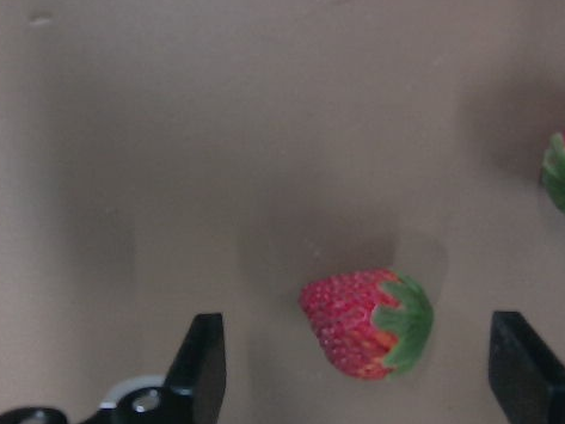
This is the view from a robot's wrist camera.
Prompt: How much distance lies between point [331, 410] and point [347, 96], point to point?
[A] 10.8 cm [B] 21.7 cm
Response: A

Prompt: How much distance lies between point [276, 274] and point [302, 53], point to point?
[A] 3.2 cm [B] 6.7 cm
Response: B

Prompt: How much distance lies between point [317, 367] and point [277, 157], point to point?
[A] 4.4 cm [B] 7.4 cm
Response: B

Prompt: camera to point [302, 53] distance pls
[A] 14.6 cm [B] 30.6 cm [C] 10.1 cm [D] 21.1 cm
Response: A

